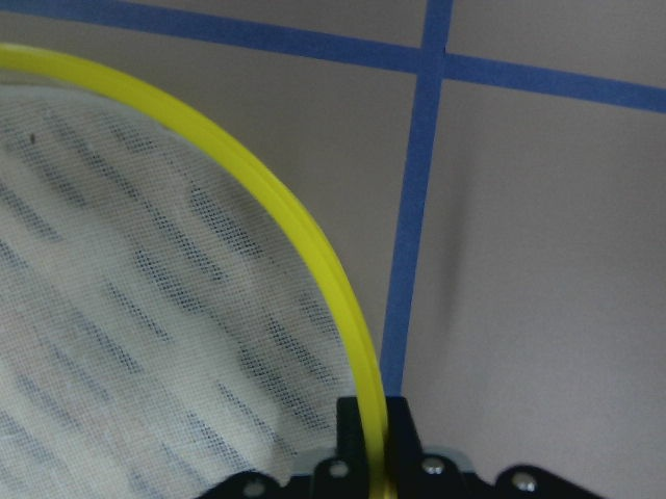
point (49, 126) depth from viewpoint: 5.9 inches
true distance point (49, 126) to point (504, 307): 6.9 inches
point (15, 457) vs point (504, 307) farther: point (504, 307)
